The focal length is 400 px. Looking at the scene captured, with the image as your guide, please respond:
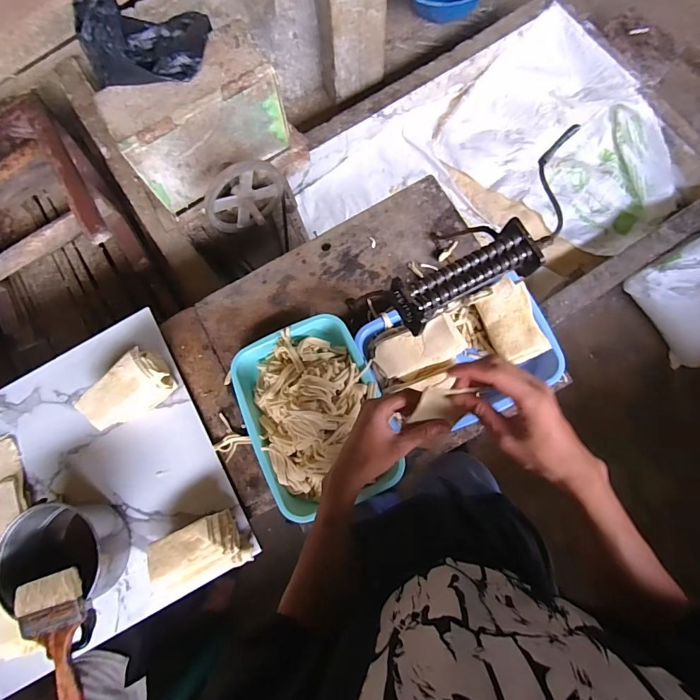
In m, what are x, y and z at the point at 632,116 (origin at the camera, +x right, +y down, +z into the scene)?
(1.086, -0.894, 1.569)

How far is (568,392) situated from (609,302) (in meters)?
0.38

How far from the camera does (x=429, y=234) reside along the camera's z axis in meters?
0.76

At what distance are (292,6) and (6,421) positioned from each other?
1.65 m

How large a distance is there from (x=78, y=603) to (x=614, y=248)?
1923 mm

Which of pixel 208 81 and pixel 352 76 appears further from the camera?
pixel 352 76

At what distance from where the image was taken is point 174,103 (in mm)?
789

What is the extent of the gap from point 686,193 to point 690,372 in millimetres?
690

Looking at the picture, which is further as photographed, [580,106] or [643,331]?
[580,106]

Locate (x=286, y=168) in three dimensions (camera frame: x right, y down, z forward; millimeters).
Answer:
(-164, -461, 1029)

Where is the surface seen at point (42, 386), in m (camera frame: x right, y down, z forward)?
(-0.571, 0.069, 0.729)

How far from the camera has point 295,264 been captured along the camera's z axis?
765 millimetres

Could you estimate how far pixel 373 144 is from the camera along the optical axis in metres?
1.67

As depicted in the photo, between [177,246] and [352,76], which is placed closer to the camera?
[177,246]

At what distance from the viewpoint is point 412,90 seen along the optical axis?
63.63 inches

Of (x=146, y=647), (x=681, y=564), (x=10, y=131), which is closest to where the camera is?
(x=146, y=647)

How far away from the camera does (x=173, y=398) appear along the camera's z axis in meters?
0.70

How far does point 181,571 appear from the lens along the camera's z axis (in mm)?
577

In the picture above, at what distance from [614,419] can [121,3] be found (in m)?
2.21

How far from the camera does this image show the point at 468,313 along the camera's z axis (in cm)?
69.3

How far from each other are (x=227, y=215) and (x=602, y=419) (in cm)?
155.7

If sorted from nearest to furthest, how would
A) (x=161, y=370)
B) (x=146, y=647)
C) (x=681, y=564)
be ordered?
(x=161, y=370) → (x=146, y=647) → (x=681, y=564)

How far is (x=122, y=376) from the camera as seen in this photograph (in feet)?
2.13
